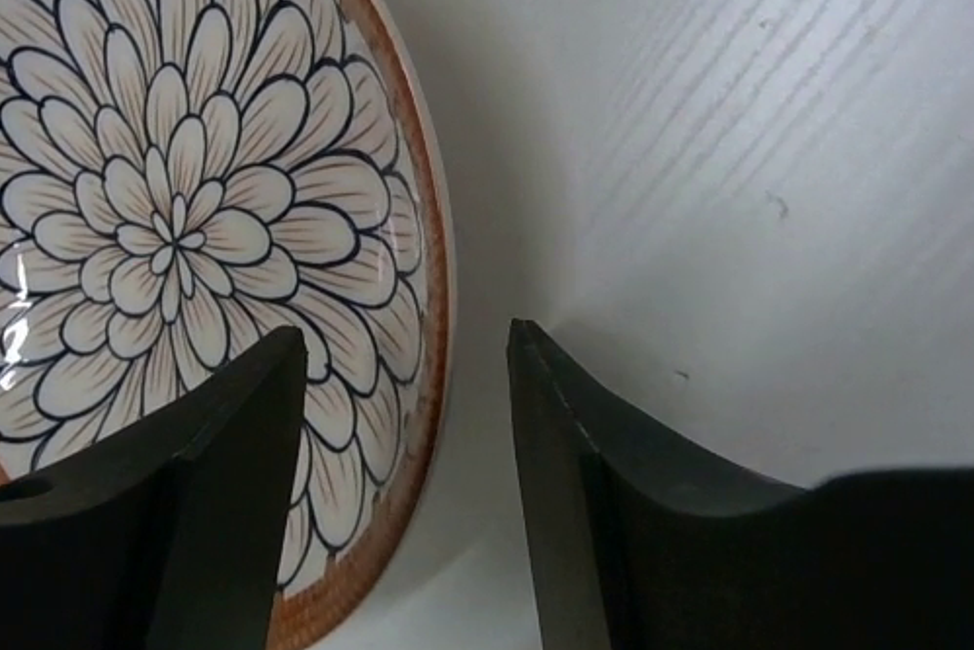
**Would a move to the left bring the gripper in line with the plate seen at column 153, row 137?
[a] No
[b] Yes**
b

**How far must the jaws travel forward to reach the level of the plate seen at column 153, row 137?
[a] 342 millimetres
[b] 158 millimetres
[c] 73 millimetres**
c

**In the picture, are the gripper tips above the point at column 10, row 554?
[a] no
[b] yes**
b

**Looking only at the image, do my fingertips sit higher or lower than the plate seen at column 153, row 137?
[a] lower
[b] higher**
a

